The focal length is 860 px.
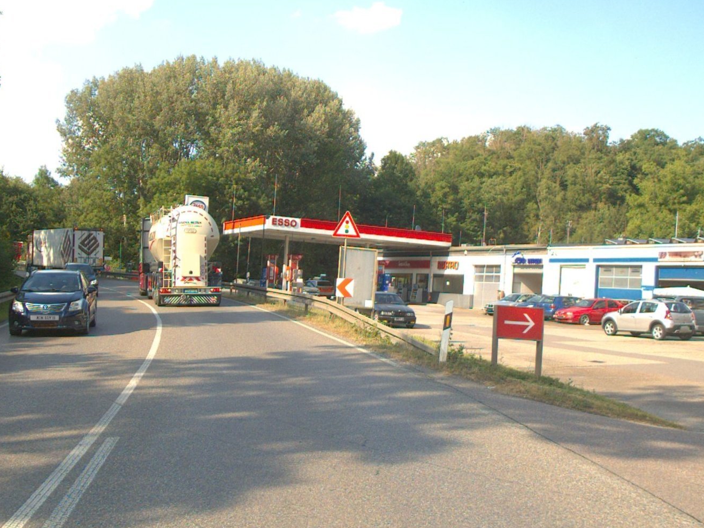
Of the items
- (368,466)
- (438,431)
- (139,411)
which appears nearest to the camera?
(368,466)

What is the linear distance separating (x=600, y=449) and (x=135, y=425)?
4426 millimetres

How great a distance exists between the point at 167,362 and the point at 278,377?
111 inches

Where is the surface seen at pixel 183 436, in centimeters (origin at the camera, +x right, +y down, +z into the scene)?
(-156, 152, 791)

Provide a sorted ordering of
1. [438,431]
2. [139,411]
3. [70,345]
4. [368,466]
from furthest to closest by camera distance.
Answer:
1. [70,345]
2. [139,411]
3. [438,431]
4. [368,466]

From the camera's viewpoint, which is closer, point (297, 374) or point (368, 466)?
point (368, 466)

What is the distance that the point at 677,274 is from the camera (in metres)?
48.2

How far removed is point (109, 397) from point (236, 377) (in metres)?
2.39

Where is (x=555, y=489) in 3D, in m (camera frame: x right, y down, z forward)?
(1.44, 1.52, 6.24)

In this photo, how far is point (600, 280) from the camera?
5348 cm

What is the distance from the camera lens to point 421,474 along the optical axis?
667 centimetres

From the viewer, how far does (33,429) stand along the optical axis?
26.7 ft

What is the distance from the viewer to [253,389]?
11.1 meters

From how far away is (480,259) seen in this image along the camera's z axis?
2520 inches

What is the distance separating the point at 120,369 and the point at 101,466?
6678mm

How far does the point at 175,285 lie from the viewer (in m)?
32.3

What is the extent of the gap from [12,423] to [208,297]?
24.7 metres

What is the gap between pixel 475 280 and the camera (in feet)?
214

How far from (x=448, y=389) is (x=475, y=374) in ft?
6.42

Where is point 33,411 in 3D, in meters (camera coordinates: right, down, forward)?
(-3.48, 1.54, 9.24)

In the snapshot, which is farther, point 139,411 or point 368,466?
point 139,411

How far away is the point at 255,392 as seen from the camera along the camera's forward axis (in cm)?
1085

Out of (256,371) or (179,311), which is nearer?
(256,371)
